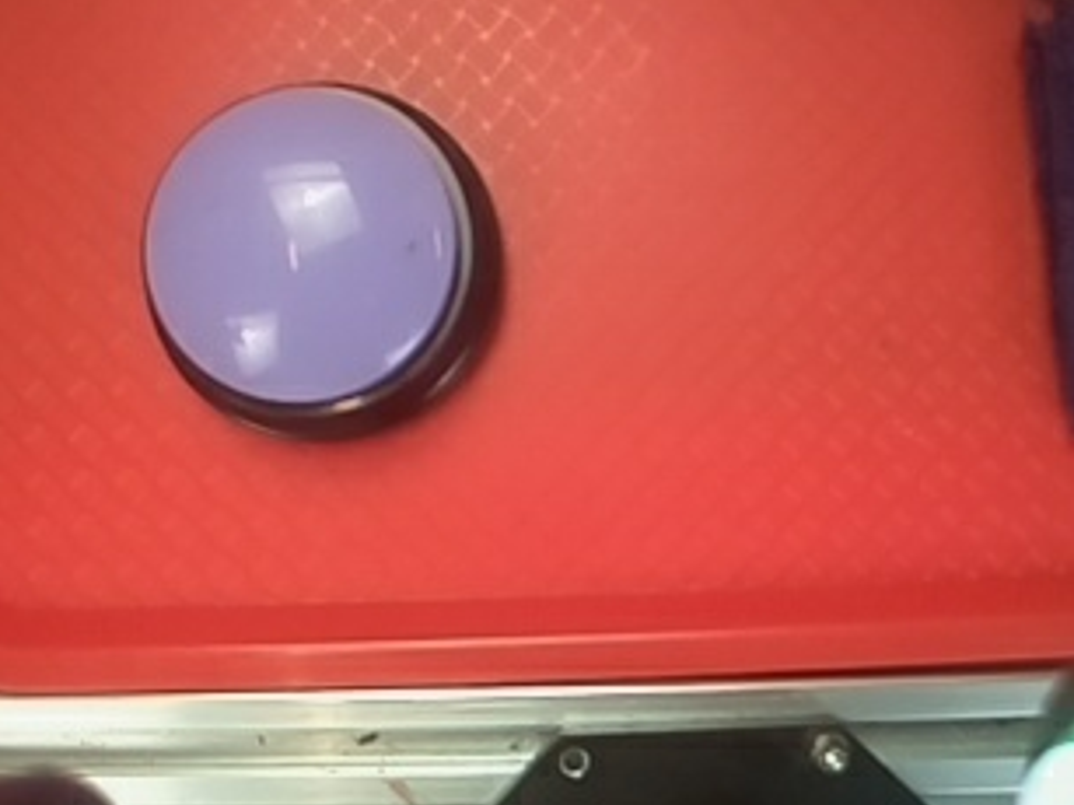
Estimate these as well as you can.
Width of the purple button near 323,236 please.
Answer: 81 mm.
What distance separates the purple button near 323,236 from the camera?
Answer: 265 mm.
